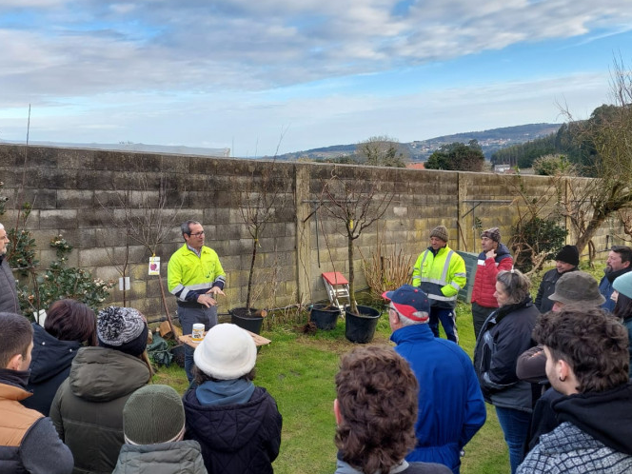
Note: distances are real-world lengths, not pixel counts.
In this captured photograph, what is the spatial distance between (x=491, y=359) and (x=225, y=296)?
4224 millimetres

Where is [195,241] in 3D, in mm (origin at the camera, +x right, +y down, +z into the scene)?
(-1278, 44, 5332)

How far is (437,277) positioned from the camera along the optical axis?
19.9 feet

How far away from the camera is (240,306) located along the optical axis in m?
7.17

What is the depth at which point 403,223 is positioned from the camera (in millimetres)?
9340

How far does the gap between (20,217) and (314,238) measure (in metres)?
4.24

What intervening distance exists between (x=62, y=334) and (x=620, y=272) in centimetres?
470

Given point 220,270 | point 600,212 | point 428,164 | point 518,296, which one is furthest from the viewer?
point 428,164

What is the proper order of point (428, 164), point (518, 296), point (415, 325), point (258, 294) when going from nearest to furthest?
point (415, 325) < point (518, 296) < point (258, 294) < point (428, 164)

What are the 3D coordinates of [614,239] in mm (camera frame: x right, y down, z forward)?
(8386, 47, 15103)

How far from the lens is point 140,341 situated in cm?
233

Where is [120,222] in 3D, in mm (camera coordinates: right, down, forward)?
(-2310, -174, 5871)

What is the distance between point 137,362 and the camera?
7.44ft

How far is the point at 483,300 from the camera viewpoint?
237 inches

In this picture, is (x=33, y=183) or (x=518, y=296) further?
(x=33, y=183)

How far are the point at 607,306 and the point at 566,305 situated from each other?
5.35 feet

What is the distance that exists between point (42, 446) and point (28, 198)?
4178 mm

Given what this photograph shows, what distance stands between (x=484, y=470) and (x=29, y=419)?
11.4 feet

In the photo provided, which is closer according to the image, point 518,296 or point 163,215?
point 518,296

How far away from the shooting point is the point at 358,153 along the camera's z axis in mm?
34924

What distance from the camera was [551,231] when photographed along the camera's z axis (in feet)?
39.2

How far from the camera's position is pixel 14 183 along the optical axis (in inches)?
201

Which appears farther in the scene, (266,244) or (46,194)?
(266,244)
